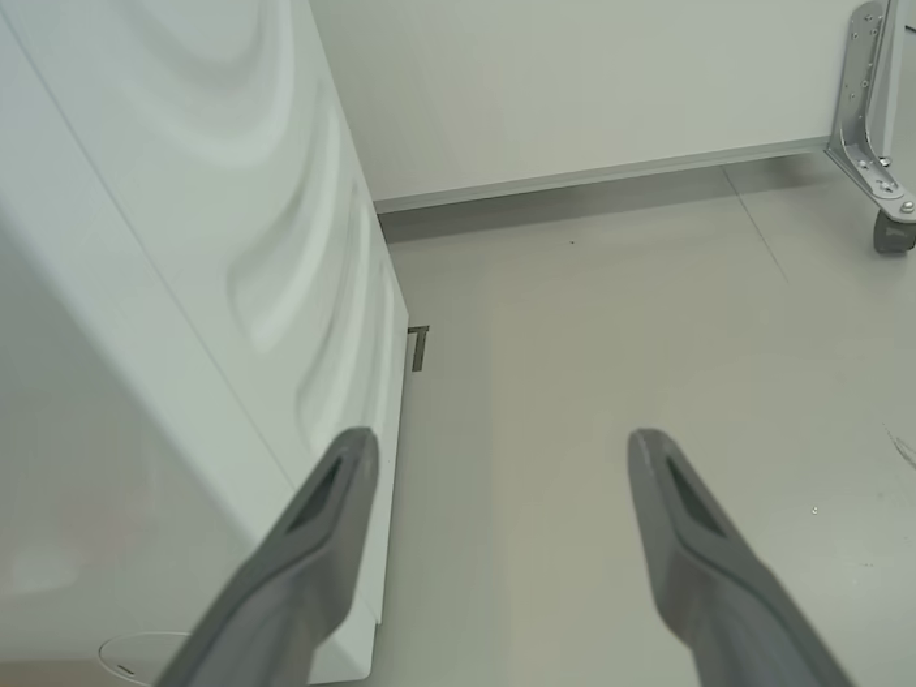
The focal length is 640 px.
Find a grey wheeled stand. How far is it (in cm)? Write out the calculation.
Pixel: (850, 150)
Endpoints: (848, 43), (892, 254)
Size in the image = sqrt((892 - 848)^2 + (254 - 43)^2) = 216 px
Real size ≈ 25.5 cm
Depth = focal length * real size / size in the image = 640 * 25.5 / 216 = 75.6 cm
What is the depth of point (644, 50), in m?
0.731
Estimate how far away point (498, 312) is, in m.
0.814
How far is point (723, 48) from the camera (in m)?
0.732
